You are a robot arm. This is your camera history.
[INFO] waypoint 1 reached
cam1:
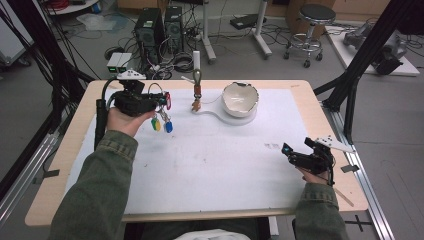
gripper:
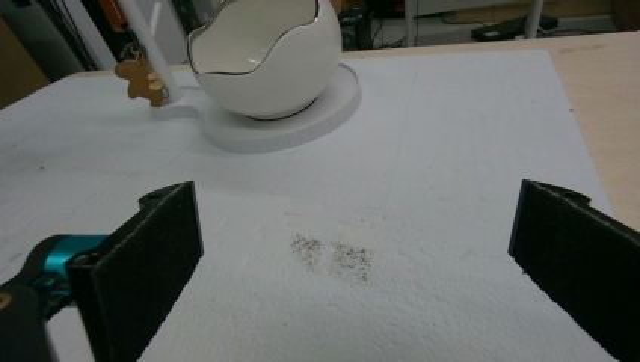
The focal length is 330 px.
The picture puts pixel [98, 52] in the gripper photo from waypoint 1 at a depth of 51.7 inches.
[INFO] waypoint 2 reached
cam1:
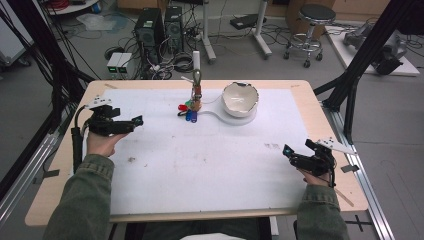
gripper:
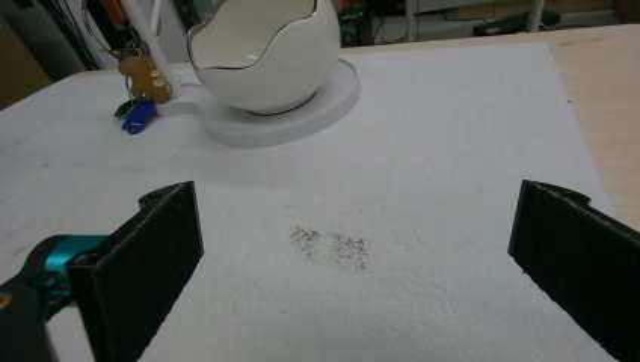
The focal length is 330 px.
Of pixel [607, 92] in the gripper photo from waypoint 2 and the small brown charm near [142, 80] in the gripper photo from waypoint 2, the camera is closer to pixel [607, 92] in the gripper photo from waypoint 2.
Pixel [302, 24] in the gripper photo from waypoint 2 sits 9.5 inches from the camera.
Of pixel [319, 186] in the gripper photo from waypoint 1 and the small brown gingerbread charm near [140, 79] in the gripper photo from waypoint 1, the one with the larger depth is the small brown gingerbread charm near [140, 79] in the gripper photo from waypoint 1.
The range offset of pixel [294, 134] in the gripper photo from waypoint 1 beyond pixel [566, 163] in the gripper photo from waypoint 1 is 2.8 inches.
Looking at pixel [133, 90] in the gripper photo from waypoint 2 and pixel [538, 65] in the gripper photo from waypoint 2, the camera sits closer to pixel [538, 65] in the gripper photo from waypoint 2.
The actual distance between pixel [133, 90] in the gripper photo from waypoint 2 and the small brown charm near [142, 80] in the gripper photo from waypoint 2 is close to 0.7 inches.
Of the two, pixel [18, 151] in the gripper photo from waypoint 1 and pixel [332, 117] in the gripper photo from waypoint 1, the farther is pixel [18, 151] in the gripper photo from waypoint 1.
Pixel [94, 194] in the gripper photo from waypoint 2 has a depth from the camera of 11.4 inches.
